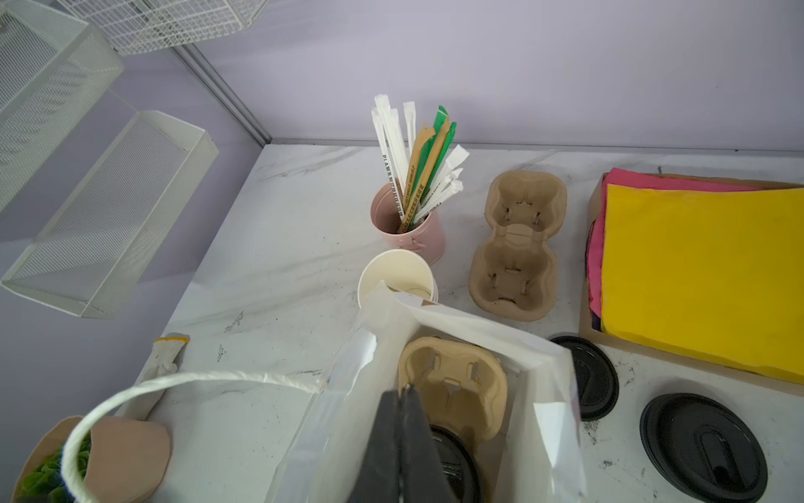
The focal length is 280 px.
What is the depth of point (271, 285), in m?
0.551
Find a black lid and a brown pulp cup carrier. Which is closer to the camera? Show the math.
Black lid: at (599, 385), depth ≈ 32.4 cm
Brown pulp cup carrier: at (515, 264), depth ≈ 40.7 cm
Depths: 32.4 < 40.7
Closer to the camera: black lid
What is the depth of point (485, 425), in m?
0.284
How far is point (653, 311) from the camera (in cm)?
31.8
